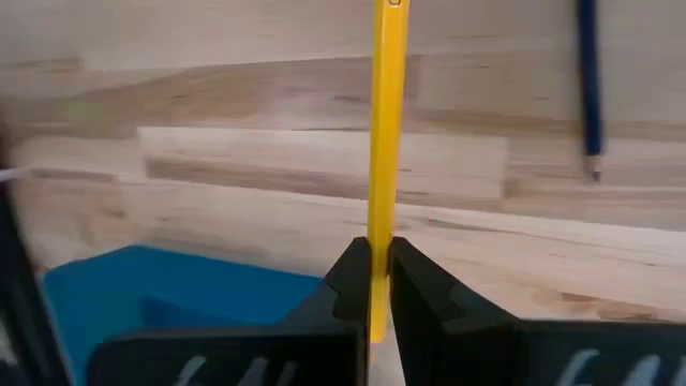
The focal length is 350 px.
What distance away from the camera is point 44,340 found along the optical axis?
435 mm

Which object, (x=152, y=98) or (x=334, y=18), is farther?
(x=152, y=98)

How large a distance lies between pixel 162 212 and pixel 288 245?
128mm

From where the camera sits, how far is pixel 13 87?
1.075ft

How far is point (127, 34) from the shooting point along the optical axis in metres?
0.261

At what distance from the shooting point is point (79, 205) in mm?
345

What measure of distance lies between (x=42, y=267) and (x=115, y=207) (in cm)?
17.9

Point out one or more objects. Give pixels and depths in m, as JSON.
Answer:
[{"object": "yellow pencil", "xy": [383, 128], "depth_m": 0.088}, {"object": "dark pencil", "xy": [588, 79], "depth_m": 0.166}]

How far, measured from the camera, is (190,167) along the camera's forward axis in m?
0.276

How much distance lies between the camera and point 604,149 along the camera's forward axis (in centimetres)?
17.3

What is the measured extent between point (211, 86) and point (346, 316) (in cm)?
23.1

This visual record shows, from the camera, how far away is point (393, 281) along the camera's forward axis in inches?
3.47

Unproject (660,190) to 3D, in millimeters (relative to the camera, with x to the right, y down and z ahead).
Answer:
(154, -2, 169)

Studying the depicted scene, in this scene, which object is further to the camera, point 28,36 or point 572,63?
point 28,36

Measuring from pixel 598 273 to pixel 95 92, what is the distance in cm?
38.9

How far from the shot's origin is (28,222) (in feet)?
1.272

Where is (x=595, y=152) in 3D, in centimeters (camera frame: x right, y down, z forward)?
(12.3, -2.0, 17.2)

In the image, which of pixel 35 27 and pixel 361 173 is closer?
pixel 361 173
